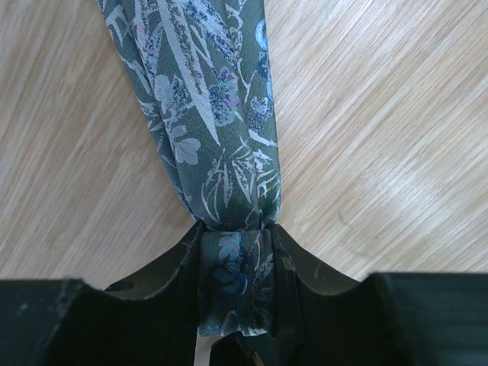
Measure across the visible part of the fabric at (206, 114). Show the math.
Actual span ≈ 5.0 cm
Edge pixels: (152, 136), (271, 88)
Apparent span = √((271 − 152)² + (136 − 88)²) = 128 px
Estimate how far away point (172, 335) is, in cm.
6.1
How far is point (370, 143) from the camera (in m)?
0.141
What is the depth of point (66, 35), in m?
0.102
